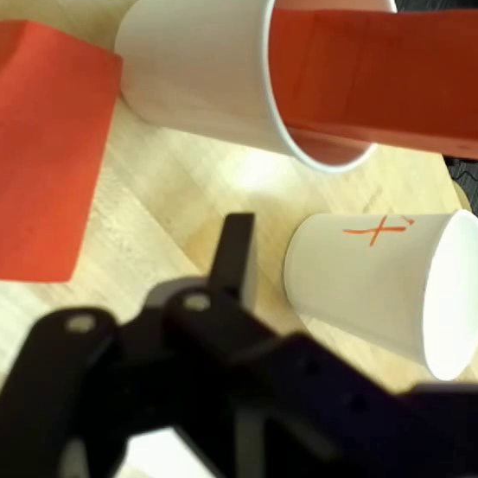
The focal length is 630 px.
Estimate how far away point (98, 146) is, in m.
0.205
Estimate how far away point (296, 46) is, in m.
0.209
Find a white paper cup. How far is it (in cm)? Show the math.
Position in the image: (385, 273)
Edge pixels: (363, 337), (422, 215)
Size in pixels = sqrt((422 - 363)^2 + (337 - 215)^2) = 136 px
Actual size ≈ 6.7 cm
Distance from the camera = focal length * actual size / size in pixels = 630 * 6.7 / 136 = 31.0 cm
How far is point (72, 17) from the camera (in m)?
0.234
